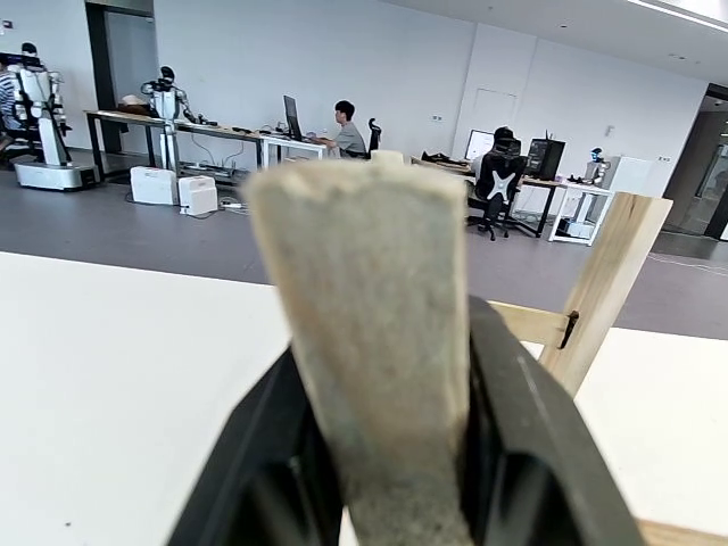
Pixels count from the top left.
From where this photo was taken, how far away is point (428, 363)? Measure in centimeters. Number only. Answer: 5.6
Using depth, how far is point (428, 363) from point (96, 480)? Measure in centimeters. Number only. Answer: 28.8
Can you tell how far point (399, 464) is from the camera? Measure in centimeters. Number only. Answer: 6.1
